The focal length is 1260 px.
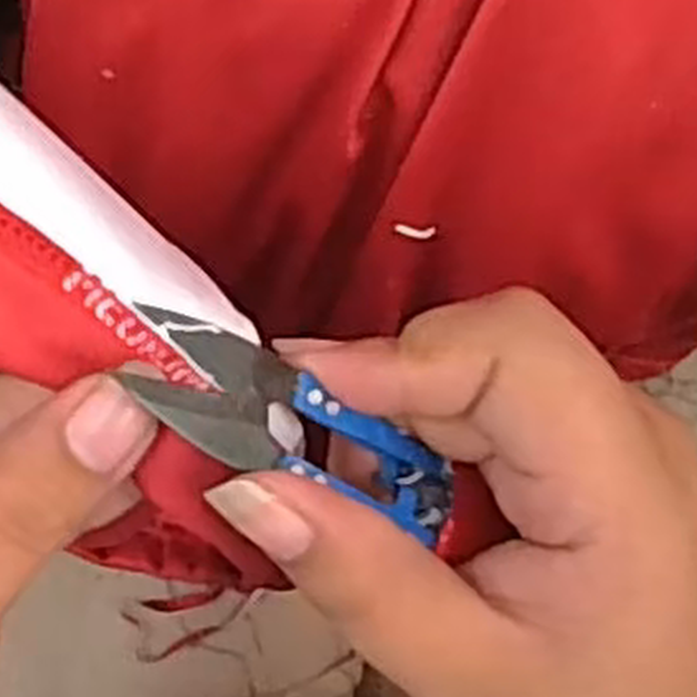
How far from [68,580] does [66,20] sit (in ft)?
0.760

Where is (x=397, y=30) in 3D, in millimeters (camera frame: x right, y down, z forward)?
(9, -64, 261)

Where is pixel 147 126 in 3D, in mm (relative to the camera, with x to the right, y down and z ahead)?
(-47, -51, 293)

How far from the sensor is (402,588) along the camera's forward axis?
219 millimetres

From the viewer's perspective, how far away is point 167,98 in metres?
0.287

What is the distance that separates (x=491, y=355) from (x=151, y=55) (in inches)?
4.59

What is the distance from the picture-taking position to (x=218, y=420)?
212 millimetres

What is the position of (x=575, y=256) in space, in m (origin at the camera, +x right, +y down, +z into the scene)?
(0.054, -0.022, 0.309)

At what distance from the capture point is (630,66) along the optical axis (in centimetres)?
26.7

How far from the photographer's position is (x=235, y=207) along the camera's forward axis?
0.302 meters

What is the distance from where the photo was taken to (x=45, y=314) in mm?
205

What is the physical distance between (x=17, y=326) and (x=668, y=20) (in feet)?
0.477

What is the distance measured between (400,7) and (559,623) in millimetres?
124

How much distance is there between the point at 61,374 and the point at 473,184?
0.116 metres

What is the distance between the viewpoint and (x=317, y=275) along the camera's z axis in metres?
0.310

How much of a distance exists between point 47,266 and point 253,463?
0.048 metres

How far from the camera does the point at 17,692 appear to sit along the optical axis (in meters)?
0.428

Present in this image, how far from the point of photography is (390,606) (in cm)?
21.9
